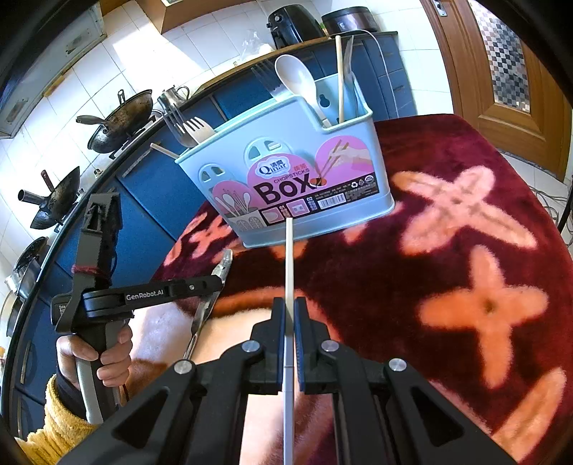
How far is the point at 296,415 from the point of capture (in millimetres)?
117

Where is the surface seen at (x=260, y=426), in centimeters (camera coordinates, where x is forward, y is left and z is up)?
(11.8, 1.9, -12.9)

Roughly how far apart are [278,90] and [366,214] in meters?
0.153

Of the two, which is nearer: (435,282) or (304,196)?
(435,282)

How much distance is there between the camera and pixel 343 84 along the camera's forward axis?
15.9 centimetres

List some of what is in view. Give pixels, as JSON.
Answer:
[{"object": "white chopstick", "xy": [289, 258]}]

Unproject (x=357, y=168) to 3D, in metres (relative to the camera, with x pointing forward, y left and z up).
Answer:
(0.176, -0.061, 0.070)

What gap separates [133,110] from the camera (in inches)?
20.01

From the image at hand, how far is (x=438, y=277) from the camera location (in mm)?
134

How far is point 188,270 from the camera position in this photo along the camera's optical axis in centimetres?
29.1

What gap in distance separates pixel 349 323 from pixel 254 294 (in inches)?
3.82

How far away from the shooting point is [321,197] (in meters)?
0.201

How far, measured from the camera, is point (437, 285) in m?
0.130

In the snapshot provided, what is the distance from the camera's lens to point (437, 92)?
872 millimetres

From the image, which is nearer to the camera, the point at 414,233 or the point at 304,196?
the point at 414,233

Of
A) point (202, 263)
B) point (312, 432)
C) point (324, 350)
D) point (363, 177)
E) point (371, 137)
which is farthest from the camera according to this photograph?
point (202, 263)

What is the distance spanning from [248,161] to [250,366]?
0.161 meters

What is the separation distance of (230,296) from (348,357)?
168 mm
